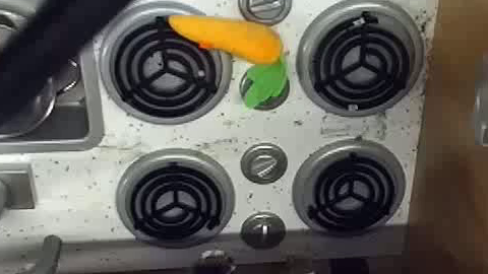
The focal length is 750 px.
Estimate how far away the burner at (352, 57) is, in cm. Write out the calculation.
True size: about 12.2 cm
Edge pixels: (299, 57), (418, 57)
Size in pixels = 418 - 299 = 119 px
Depth = focal length * true size / size in pixels = 750 * 12.2 / 119 = 76.9 cm
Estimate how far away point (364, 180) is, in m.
0.854
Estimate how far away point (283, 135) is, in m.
0.818
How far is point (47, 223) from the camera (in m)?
0.853
